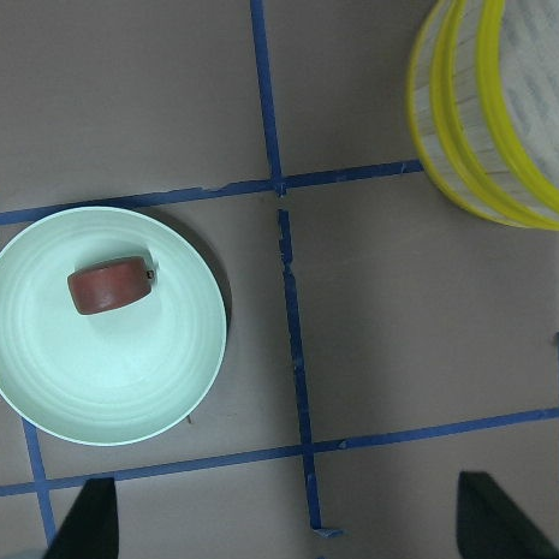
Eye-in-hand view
Which one, up or down in the camera frame, makes the tool point straight at the dark reddish-brown bun seen at <108, 286>? Answer in a sentence. Going by the hand-eye camera, the hand must shift toward the dark reddish-brown bun seen at <108, 286> up.
Fingertips: closer than 70 cm to the plate seen at <103, 392>? yes
What's the approach distance from the fingertips to the dark reddish-brown bun seen at <108, 286>? Answer in a sentence. The forward distance from the fingertips along the approach axis to the dark reddish-brown bun seen at <108, 286> is 27.2 cm.
how much to nudge the hand left or right for the dark reddish-brown bun seen at <108, 286>
Answer in a sentence. With respect to the gripper tips, the lateral displacement of the dark reddish-brown bun seen at <108, 286> is 11.3 cm to the left.
